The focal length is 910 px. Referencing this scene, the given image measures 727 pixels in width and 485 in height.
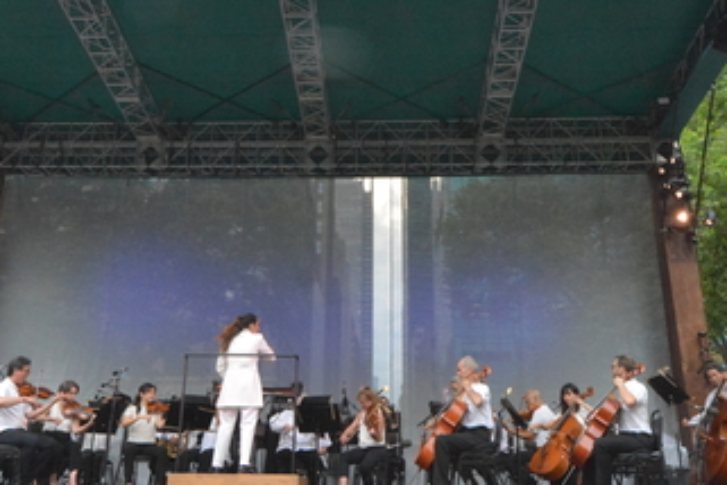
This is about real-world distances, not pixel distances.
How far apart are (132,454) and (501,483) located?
4.54 meters

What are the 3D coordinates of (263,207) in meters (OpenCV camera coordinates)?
(-1.90, -0.68, 17.22)

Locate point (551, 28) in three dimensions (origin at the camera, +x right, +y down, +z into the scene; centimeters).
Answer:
(278, -318, 1338)

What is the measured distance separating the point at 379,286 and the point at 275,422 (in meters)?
5.26

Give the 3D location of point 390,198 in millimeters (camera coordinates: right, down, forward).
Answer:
(508, -846, 17142)

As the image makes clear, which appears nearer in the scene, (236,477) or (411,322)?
(236,477)

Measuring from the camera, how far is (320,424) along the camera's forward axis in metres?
11.2

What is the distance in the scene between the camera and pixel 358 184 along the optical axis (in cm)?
1714

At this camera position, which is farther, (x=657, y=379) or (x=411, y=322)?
(x=411, y=322)

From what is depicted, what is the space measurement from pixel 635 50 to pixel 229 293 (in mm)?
8252

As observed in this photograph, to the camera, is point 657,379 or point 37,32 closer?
point 657,379

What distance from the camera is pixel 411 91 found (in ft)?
50.1

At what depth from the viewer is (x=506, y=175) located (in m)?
17.0

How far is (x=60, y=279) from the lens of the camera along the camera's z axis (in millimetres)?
16996

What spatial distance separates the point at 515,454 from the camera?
10994 millimetres

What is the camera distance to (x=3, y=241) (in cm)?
1711

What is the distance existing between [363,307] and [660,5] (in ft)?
24.1

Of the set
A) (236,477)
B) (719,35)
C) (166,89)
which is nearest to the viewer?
(236,477)

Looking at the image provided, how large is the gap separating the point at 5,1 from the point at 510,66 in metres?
7.54

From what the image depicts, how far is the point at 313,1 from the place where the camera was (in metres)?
12.4

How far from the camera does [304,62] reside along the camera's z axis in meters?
13.9

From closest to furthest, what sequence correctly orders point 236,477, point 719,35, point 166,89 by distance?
point 236,477
point 719,35
point 166,89

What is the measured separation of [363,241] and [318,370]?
99.0 inches
